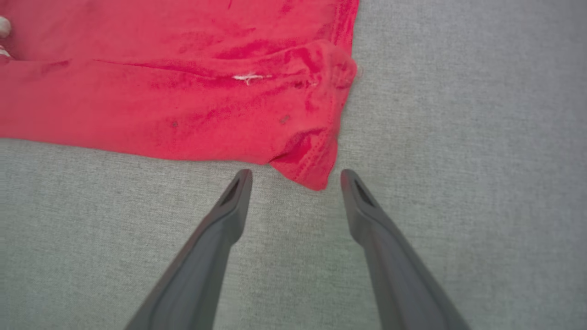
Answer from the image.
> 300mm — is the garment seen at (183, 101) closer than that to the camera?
yes
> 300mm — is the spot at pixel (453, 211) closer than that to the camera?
yes
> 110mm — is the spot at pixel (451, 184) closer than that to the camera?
no
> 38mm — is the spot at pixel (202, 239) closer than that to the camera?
no
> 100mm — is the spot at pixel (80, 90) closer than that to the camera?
no
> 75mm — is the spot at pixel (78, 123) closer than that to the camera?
no
